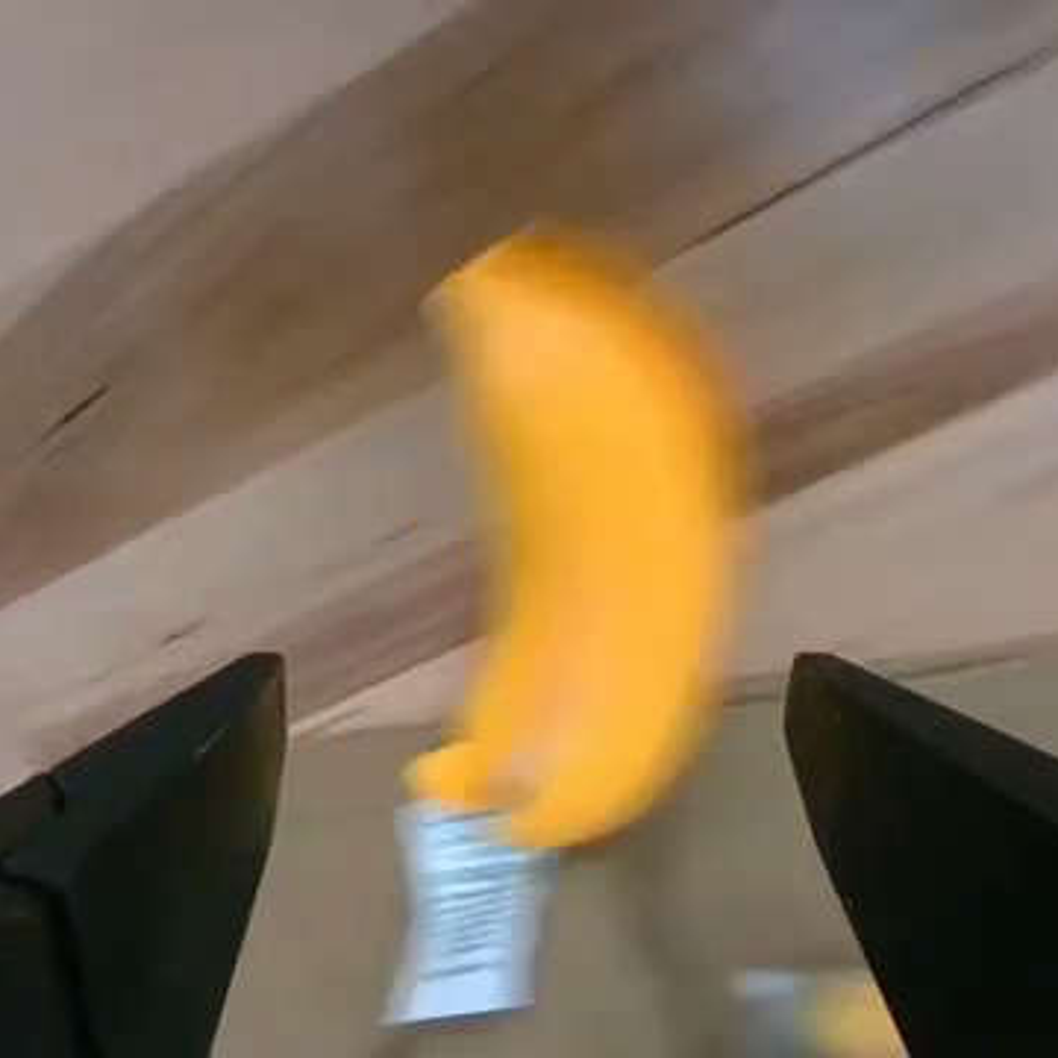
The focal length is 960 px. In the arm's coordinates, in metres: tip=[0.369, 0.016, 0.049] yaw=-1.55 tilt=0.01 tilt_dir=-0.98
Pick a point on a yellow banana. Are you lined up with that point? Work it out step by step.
Yellow banana: pixel (598, 421)
Going straight down, the gripper lands at: (539, 599)
Gap right in the image ≈ 0.008 m
Gap up in the image ≈ 0.026 m
Image right, in the arm's axes = (cos(yaw), sin(yaw)) = (cos(-1.55), sin(-1.55)) = (0.021, -1.000)
Image up, in the arm's axes = (-sin(yaw), cos(yaw)) = (1.000, 0.021)
Move = gap right × image right + gap up × image up = 0.008 × (0.021, -1.000) + 0.026 × (1.000, 0.021) = (0.026, -0.007) m
Goal = tip + move = (0.369, 0.016) + (0.026, -0.007) = (0.395, 0.009) m
Distance to move = √(0.026² + (-0.007)²) = 0.027 m
Lined up (within 0.02 m)? 0.027 ≥ 0.02, so no
